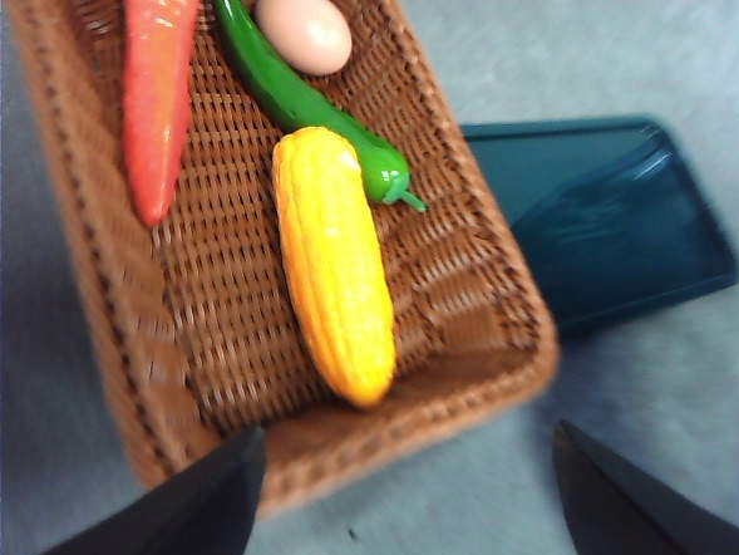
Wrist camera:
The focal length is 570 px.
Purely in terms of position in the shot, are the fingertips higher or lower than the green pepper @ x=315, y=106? lower
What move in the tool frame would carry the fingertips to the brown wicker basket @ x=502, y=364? right by 4.4 cm, then down by 5.6 cm, then forward by 14.7 cm
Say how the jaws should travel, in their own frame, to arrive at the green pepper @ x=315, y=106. left by 5.4 cm, then up by 6.2 cm, then forward by 23.1 cm
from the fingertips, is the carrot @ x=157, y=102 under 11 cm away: no
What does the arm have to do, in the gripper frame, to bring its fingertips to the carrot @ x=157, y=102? left by 12.1 cm, then up by 6.5 cm, then forward by 18.3 cm
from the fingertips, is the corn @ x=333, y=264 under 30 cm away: yes
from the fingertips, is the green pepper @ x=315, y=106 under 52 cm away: yes
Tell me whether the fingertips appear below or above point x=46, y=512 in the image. above
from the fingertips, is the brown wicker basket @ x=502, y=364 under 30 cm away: yes
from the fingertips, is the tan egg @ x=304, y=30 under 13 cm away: no
